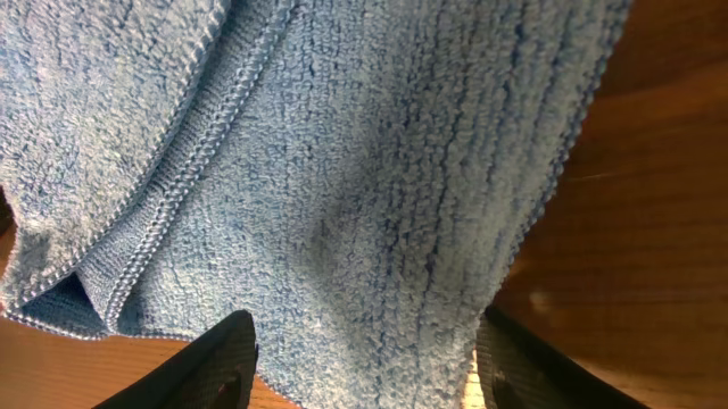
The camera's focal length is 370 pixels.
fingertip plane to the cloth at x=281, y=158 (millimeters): 28
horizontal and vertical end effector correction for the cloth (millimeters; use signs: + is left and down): (22, -39)
